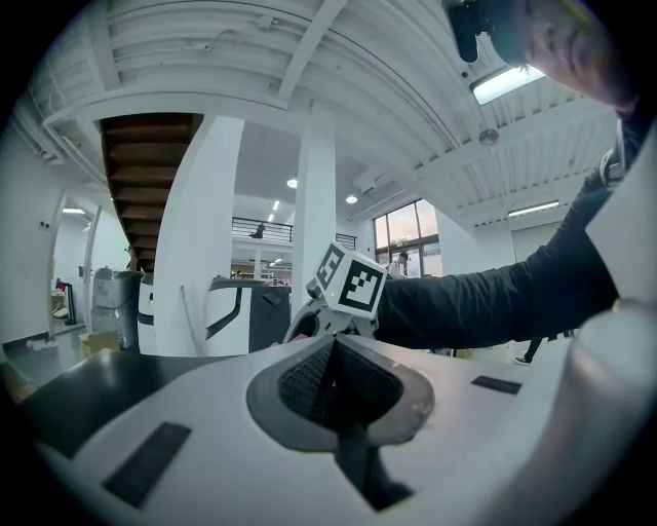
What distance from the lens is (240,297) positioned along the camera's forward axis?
3.499 feet

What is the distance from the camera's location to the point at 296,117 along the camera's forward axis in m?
1.024

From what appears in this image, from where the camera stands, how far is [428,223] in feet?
18.199

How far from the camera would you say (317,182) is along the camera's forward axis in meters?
0.975

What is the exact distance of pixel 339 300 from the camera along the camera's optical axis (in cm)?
15.7

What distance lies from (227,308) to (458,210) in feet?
14.610

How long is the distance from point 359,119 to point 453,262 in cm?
515.9

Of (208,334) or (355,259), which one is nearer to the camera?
(355,259)

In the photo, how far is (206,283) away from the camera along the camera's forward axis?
5.073 feet

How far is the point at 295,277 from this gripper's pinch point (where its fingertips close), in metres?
0.892

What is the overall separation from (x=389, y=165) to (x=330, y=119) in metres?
0.874

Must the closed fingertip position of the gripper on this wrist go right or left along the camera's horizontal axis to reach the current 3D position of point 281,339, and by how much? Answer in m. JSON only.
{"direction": "left", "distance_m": 0.427}

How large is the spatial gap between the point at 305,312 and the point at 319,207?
831 mm

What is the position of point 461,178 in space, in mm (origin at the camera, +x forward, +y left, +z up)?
(1953, -2132, 1327)

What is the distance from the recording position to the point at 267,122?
3.412 ft

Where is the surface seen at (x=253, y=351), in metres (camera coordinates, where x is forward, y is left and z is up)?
(1.029, 0.624, -0.736)

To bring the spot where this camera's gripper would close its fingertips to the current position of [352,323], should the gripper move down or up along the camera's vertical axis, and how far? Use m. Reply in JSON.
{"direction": "down", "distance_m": 0.025}

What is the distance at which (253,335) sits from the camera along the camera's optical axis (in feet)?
3.464

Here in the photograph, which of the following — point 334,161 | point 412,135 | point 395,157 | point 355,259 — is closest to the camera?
point 355,259

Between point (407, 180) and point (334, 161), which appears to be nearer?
point (334, 161)

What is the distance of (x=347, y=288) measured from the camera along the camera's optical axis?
16.2cm

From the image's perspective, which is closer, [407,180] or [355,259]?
[355,259]

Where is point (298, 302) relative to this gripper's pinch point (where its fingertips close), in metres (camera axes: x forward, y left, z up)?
(0.779, 0.212, -0.210)

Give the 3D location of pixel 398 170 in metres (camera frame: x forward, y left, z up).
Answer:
(1.689, -0.822, 1.098)

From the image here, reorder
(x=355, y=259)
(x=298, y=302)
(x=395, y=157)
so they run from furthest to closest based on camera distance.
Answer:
(x=395, y=157), (x=298, y=302), (x=355, y=259)

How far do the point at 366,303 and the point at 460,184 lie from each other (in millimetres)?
3237

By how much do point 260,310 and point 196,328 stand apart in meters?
0.630
